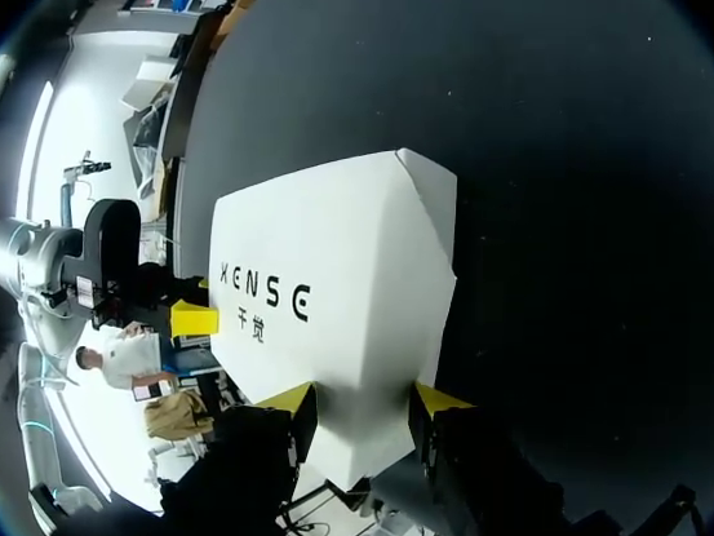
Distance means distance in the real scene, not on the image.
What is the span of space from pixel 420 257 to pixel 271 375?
0.099 m

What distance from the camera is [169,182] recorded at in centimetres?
104.6

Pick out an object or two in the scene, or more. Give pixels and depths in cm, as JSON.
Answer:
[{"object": "box", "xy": [338, 275], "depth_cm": 9.8}]

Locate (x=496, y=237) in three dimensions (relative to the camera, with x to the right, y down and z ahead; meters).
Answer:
(0.056, -0.013, 0.100)

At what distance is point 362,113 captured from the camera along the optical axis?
0.487 feet

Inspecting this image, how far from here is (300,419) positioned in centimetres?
8.2

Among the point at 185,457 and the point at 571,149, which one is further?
the point at 185,457

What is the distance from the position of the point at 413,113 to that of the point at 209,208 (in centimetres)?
36.9

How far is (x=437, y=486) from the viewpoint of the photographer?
2.34 inches

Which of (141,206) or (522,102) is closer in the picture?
(522,102)

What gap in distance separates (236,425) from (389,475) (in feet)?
0.431

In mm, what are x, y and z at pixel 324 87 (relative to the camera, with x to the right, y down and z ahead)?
(-25, -139, 174)

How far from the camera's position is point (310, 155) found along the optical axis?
185 millimetres

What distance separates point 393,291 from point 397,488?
148mm

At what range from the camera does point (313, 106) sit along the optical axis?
0.183 m

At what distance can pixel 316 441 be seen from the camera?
0.106 m

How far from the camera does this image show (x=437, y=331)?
109mm

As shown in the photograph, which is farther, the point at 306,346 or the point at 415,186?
the point at 306,346
